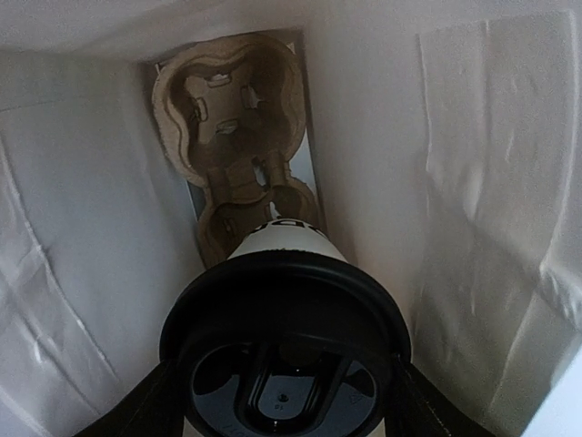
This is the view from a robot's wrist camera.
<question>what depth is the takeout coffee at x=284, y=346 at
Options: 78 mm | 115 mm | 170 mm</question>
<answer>78 mm</answer>
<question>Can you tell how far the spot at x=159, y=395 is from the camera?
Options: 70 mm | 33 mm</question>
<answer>70 mm</answer>
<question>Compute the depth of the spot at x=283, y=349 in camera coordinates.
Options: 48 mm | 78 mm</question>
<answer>78 mm</answer>
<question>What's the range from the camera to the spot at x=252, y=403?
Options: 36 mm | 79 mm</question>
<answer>79 mm</answer>
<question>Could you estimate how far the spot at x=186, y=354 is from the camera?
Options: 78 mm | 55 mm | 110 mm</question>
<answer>78 mm</answer>
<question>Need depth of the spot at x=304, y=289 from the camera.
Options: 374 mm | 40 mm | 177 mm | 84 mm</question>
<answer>84 mm</answer>
